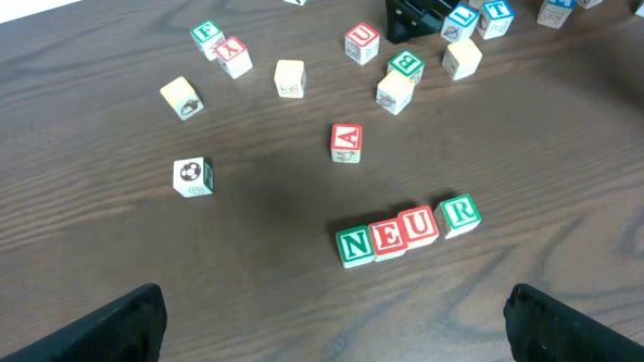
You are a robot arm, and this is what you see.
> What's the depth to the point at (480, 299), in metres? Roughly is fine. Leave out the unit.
0.32
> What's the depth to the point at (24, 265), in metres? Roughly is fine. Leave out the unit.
0.36
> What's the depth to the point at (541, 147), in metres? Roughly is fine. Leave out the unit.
0.37
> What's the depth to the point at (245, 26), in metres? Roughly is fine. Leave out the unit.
0.47
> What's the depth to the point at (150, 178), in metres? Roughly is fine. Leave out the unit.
0.39
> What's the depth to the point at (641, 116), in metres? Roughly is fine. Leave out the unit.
0.38
